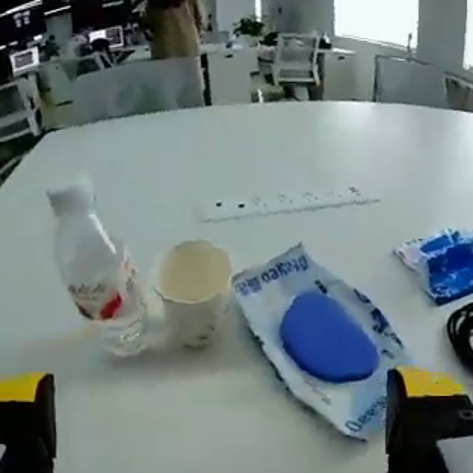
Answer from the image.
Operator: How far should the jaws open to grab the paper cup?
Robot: Width-wise, the paper cup comes in at 5.6 cm.
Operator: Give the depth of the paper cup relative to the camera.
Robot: The z-distance from the camera to the paper cup is 25.6 cm.
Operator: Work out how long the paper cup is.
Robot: At full length, the paper cup measures close to 9.6 cm.
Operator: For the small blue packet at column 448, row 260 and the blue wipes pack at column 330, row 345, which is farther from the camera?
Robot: Between the small blue packet at column 448, row 260 and the blue wipes pack at column 330, row 345, the greater distance from the camera belongs to the small blue packet.
